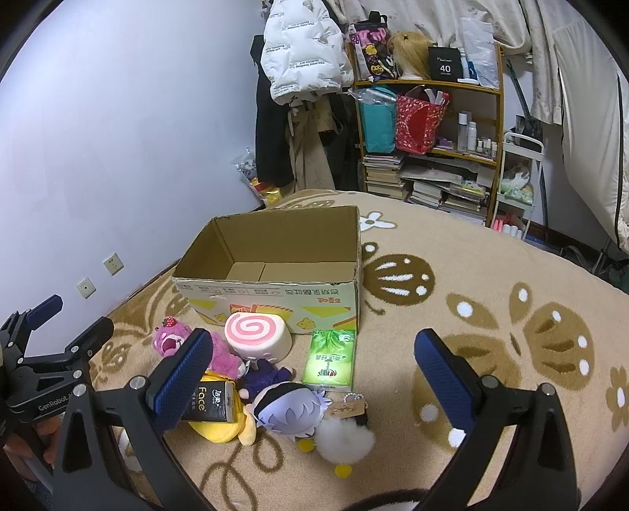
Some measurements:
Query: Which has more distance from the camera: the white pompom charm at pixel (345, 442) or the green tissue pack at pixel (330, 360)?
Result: the green tissue pack
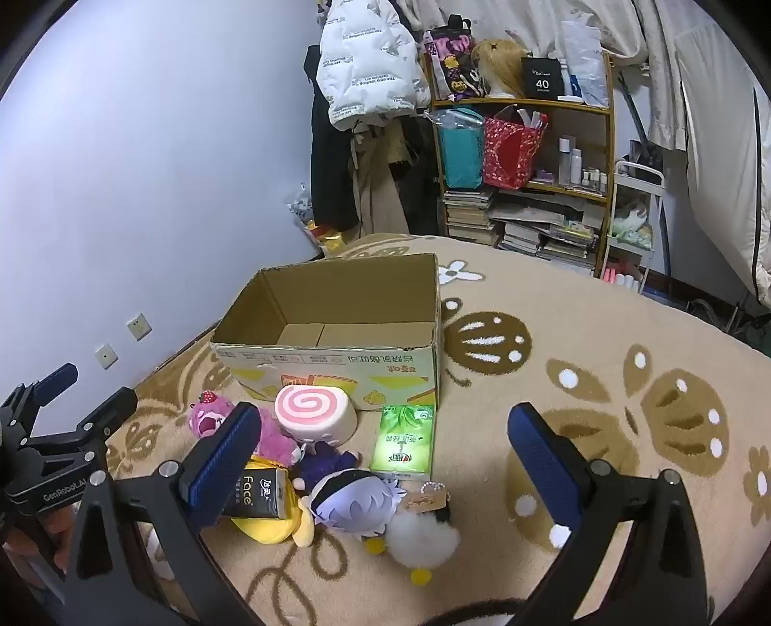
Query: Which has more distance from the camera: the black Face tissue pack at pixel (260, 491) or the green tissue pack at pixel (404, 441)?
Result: the green tissue pack
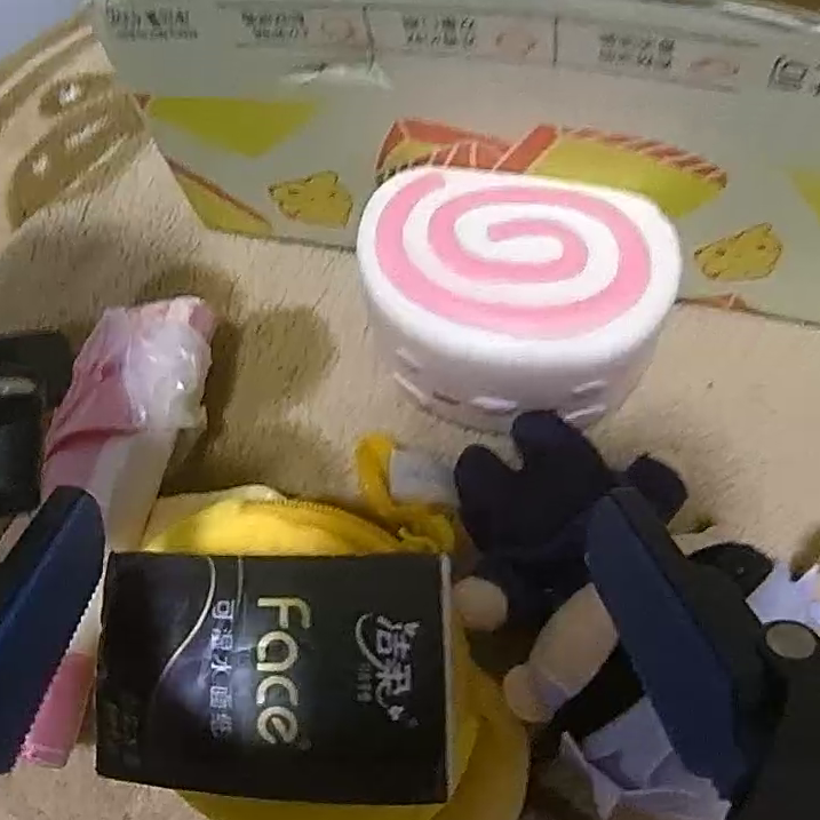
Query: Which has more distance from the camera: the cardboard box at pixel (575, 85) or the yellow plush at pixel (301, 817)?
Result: the cardboard box
